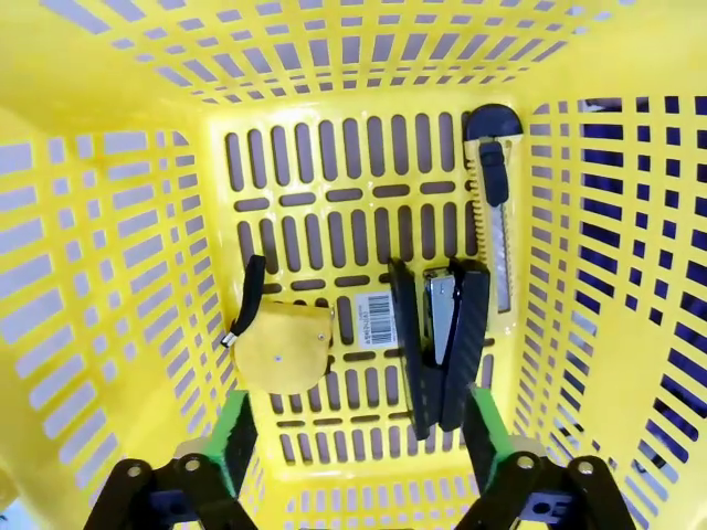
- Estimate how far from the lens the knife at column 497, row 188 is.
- Estimated at 21.7 cm.
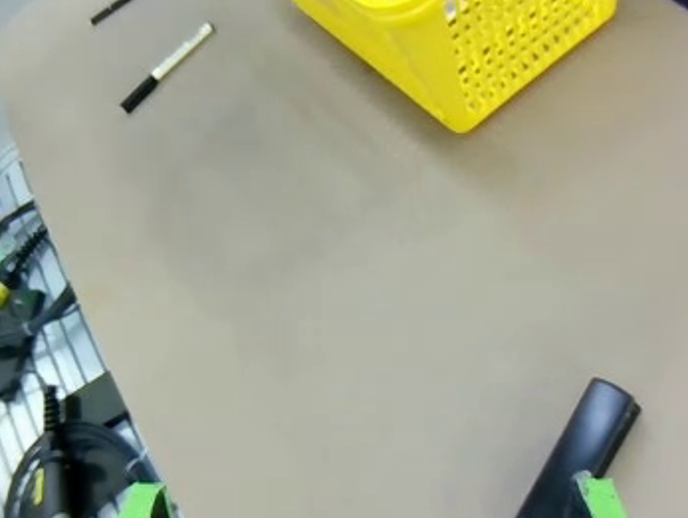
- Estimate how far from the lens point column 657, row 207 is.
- Estimated at 49.7 cm.
